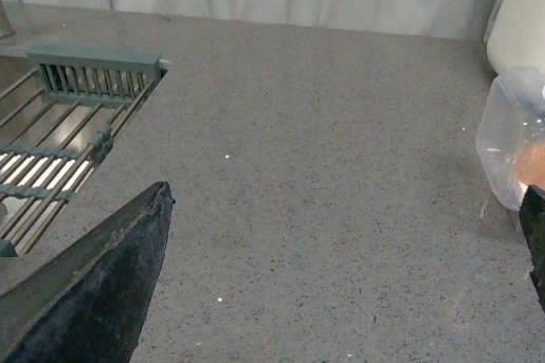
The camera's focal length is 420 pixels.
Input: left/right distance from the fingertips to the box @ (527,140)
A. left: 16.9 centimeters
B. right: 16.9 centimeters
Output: B
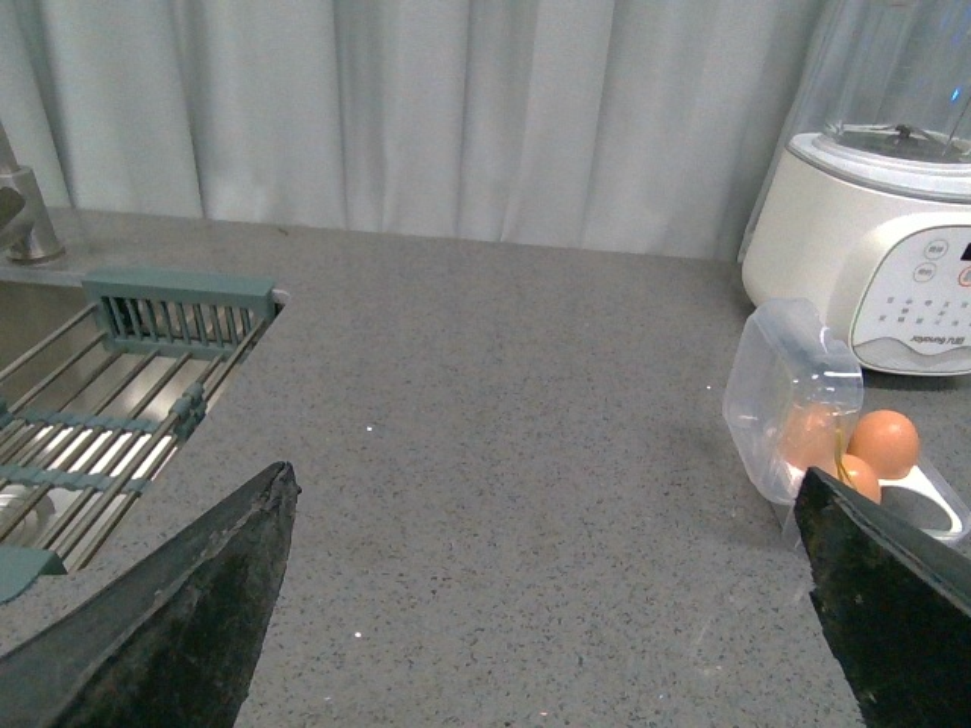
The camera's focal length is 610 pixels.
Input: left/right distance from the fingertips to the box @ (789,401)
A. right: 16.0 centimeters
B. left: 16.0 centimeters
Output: A
